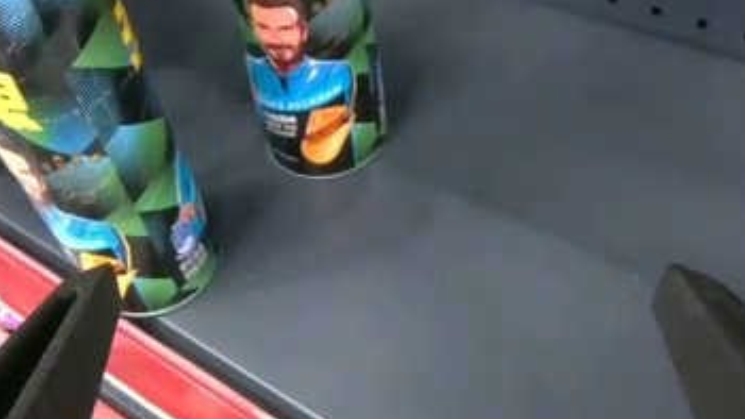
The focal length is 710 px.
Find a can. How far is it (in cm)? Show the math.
Position in the image: (316, 77)
Edge pixels: (247, 58), (375, 36)
Apparent size = √((375 − 247)² + (58 − 36)²) = 130 px
Physical size ≈ 6.0 cm
Depth = focal length × physical size ÷ apparent size = 710 × 6.0 ÷ 130 = 32.8 cm
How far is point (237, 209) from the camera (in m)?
0.366
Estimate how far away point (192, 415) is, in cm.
33.1
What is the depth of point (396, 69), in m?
0.406
